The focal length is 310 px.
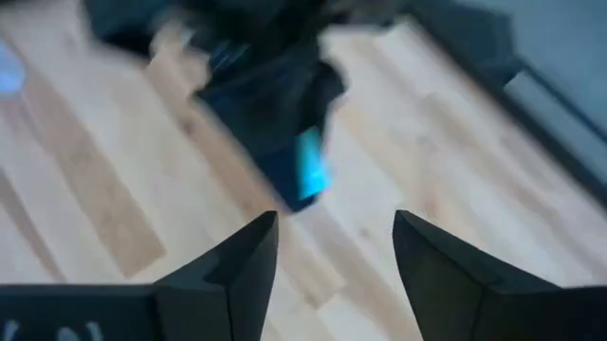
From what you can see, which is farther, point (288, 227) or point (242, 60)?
point (288, 227)

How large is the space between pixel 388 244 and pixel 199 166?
0.793ft

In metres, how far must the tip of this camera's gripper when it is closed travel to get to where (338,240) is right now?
0.258

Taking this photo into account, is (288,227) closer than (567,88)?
Yes

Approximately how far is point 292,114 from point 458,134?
0.376 meters

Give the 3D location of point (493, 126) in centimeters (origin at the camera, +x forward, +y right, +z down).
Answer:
(45.9, 28.0, -6.9)

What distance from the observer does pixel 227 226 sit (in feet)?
1.120

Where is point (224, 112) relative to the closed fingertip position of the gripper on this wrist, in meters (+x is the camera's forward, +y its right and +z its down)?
(0.035, -0.049, -0.047)

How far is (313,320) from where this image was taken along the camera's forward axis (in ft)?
1.061

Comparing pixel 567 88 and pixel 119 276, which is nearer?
pixel 119 276

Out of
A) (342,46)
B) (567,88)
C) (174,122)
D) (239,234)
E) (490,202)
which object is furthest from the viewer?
(567,88)

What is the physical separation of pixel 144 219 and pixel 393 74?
1.262 ft

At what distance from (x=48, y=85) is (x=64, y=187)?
0.434 ft

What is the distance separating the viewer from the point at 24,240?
0.303 meters

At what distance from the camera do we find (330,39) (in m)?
0.462

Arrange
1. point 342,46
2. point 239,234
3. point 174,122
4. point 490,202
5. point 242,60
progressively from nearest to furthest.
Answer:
point 239,234 < point 242,60 < point 174,122 < point 490,202 < point 342,46

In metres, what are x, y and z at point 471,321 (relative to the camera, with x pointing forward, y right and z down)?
(0.063, 0.034, 0.031)

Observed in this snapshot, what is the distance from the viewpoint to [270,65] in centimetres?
12.5

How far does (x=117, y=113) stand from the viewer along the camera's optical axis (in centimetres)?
36.5

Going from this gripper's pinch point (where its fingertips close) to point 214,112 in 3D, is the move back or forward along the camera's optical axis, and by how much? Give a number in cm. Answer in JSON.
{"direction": "forward", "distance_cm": 3.6}

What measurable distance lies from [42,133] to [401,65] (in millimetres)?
475

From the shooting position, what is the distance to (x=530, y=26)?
6.294 ft

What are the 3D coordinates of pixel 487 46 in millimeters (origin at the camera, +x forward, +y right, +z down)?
(924, 544, -380)

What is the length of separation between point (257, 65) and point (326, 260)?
0.268 metres

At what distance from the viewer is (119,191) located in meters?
0.334

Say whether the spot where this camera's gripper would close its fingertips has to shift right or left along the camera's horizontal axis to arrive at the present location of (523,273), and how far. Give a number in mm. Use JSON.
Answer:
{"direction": "right", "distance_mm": 34}

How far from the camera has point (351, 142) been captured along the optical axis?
0.407 metres
